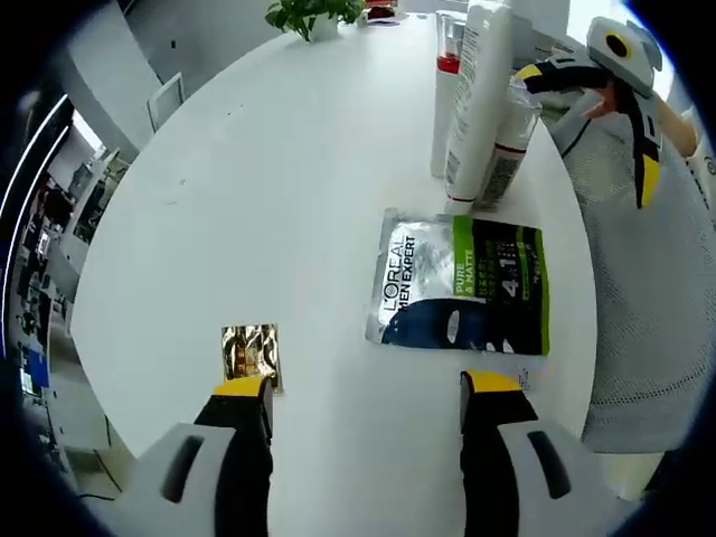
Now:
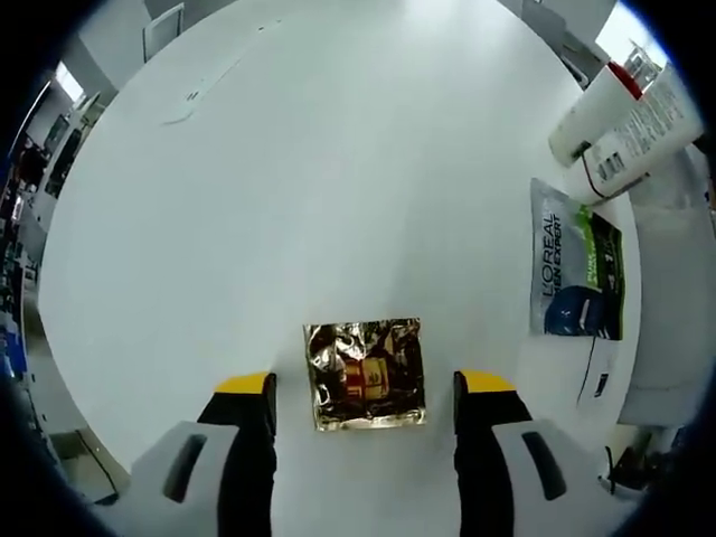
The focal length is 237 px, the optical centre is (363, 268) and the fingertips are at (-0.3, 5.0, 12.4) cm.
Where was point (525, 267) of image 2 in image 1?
[365, 288]
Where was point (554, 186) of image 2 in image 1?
[423, 207]
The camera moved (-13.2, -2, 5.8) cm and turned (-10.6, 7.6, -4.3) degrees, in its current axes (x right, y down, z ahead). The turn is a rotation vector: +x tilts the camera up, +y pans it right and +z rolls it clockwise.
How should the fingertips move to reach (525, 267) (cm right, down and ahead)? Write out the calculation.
In image 1: (365, 288)
Lens distortion: too large to triangulate
Estimated depth ≈ 13.1 cm
Right of the camera ≈ 10.7 cm
Down from the camera ≈ 0.0 cm
From the fingertips = (right, down, depth) - fingertips = (10.7, 0.0, 13.1) - (-0.3, 5.0, 12.4) = (11.0, -5.0, 0.7) cm
Would closing now pinch that exact spot? no
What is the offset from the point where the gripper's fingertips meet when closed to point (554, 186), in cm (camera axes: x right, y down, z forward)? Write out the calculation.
In image 1: (423, 207)
Lens distortion: too large to triangulate
Estimated depth ≈ 14.5 cm
Right of the camera ≈ 16.4 cm
Down from the camera ≈ -7.0 cm
From the fingertips = (right, down, depth) - fingertips = (16.4, -7.0, 14.5) - (-0.3, 5.0, 12.4) = (16.7, -12.0, 2.1) cm
Would closing now pinch that exact spot? no
